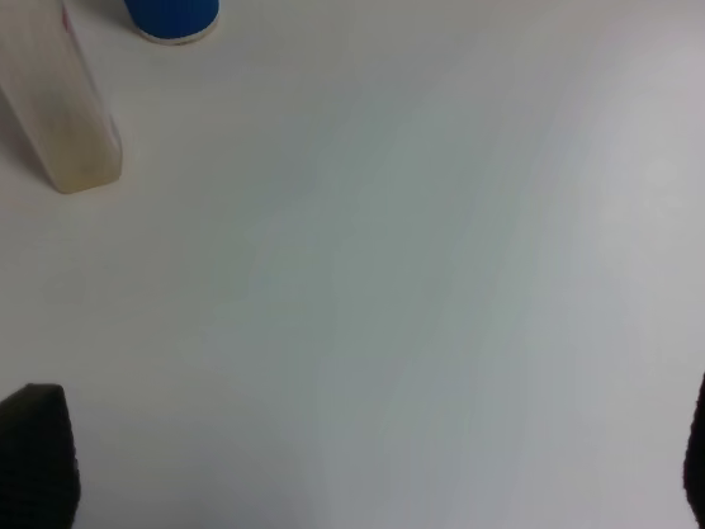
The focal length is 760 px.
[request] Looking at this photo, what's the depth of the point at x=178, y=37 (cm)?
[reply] Approximately 49.5 cm
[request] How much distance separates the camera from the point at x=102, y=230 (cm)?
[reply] Approximately 41.7 cm
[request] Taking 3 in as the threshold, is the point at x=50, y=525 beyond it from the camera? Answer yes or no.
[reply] Yes
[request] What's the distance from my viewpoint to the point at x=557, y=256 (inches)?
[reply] Approximately 16.0 in
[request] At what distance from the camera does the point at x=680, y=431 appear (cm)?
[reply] Approximately 34.8 cm
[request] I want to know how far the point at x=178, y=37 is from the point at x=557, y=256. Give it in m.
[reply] Approximately 0.277 m
